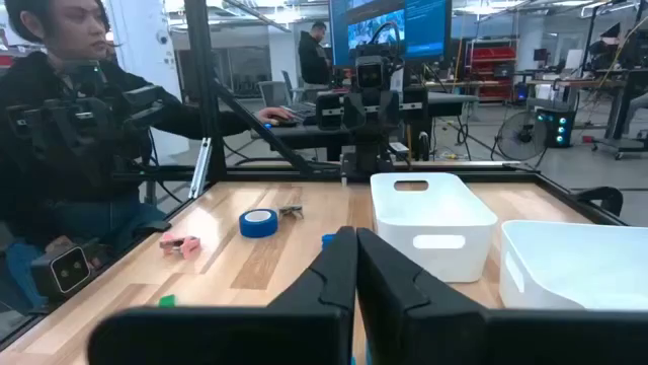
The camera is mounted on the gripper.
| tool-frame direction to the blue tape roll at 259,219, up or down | down |
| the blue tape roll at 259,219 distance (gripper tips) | 44.3 centimetres |
